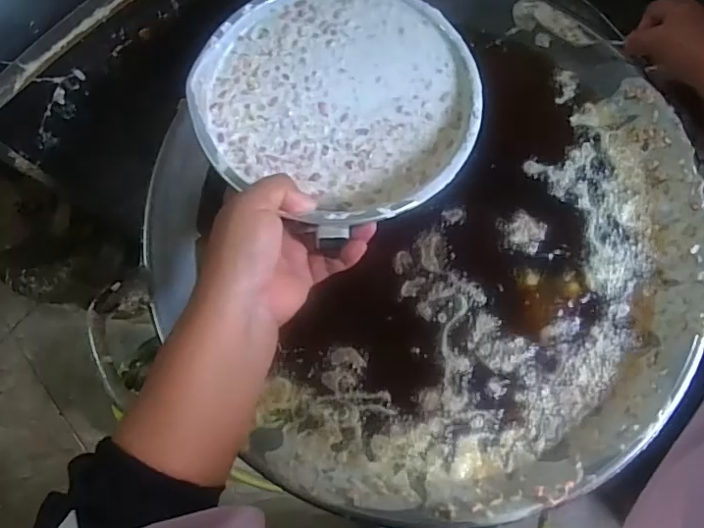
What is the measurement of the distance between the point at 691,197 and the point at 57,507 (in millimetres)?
559

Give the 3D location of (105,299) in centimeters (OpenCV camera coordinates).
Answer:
(-19.2, 2.2, 44.4)

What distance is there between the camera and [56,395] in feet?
4.16

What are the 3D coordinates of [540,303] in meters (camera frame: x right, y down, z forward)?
(0.164, 0.032, 0.509)

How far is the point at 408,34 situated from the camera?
41.7 centimetres

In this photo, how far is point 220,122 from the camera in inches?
16.38

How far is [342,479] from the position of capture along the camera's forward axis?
46.5 cm

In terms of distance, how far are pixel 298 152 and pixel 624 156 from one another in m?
0.32

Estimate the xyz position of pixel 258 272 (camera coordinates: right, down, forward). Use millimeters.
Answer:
(-53, 4, 340)

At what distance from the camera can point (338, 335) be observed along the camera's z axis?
1.661ft

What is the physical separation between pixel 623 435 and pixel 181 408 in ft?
1.16

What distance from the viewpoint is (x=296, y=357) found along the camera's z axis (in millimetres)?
504

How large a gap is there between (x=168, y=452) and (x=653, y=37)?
1.532 ft

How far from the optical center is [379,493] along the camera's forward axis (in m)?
0.46

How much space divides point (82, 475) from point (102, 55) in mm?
332

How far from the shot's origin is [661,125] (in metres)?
0.51

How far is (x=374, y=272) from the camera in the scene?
51.3 cm
